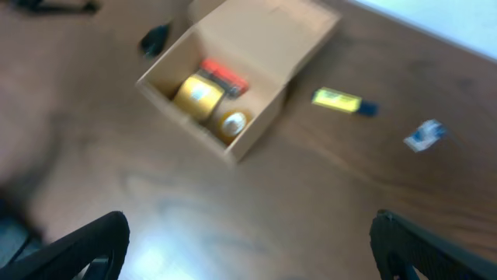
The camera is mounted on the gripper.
### In the gripper's frame of reference, is the box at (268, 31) up or down from the jaws' axis, and how much?
Options: down: 0.060 metres | up: 0.060 metres
up: 0.060 metres

### Work out how far left or right the box is from the claw.
Options: right: 0.035 metres | left: 0.035 metres
right: 0.035 metres

### How far ahead along the tool axis is the box from the TCP?
Options: 0.390 metres | 1.697 metres | 3.543 metres | 0.813 metres
0.390 metres

### Am I, at my fingertips, closer than 0.2 metres to the highlighter?
Options: No | Yes
No

